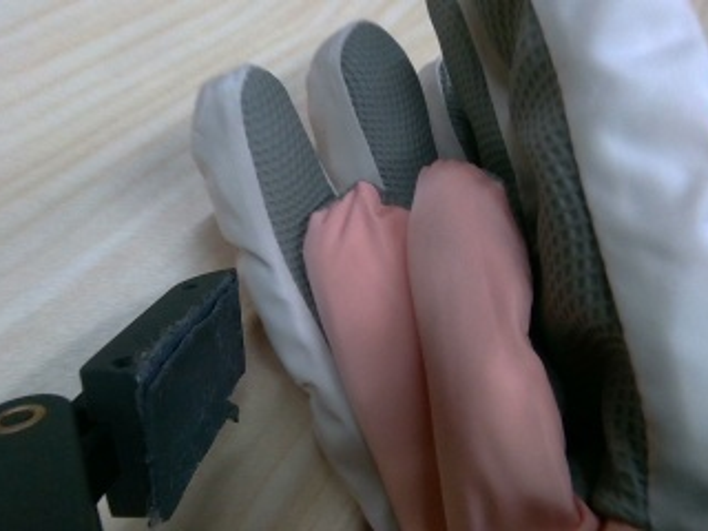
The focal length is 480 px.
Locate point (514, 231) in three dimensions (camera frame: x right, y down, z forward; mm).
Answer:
(23, -5, 68)

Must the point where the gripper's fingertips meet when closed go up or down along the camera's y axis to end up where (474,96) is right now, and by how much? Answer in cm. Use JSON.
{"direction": "up", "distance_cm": 3.7}

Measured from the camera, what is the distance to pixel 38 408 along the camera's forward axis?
63 millimetres

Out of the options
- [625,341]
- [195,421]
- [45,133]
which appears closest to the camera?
[625,341]

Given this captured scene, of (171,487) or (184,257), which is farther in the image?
(184,257)

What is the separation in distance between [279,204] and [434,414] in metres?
0.041

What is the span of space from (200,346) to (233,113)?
3.7 cm

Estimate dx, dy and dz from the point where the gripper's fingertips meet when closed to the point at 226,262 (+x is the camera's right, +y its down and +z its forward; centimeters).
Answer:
(-5.0, -0.8, 1.0)

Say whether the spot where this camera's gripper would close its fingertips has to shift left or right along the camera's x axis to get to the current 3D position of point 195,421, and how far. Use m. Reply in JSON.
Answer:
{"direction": "left", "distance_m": 0.043}

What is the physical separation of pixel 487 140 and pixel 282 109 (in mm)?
36

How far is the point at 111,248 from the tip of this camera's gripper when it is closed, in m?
0.075

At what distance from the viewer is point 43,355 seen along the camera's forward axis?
0.103 metres

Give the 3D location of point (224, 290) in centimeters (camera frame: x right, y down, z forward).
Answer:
(-2.3, 0.4, 8.6)

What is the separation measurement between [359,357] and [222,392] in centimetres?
2.8

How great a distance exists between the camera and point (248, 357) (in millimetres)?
115

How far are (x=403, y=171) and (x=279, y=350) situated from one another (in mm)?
42

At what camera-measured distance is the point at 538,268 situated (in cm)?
6.6

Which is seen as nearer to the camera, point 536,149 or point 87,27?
point 536,149

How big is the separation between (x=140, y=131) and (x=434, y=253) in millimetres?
97

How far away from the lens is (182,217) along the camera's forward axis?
0.405 feet

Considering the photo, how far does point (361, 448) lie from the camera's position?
80mm

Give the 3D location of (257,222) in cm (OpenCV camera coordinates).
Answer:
(-1.5, -0.7, 7.9)

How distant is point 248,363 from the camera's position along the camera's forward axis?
0.374ft

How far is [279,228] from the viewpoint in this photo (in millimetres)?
79

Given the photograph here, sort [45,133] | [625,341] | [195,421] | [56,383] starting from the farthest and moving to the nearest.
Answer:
[45,133], [56,383], [195,421], [625,341]

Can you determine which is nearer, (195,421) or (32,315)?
(195,421)

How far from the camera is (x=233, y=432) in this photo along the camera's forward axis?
107mm
